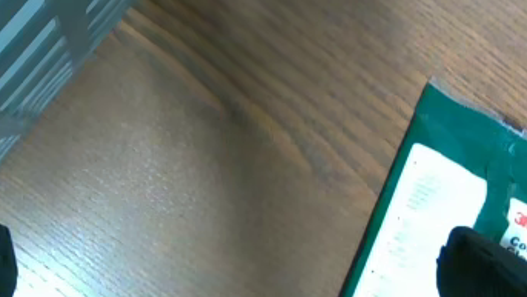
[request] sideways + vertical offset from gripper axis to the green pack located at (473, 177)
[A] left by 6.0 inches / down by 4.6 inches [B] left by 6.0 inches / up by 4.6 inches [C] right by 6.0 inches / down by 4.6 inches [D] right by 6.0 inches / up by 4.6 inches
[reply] C
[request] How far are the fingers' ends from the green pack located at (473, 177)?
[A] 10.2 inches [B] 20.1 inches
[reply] A
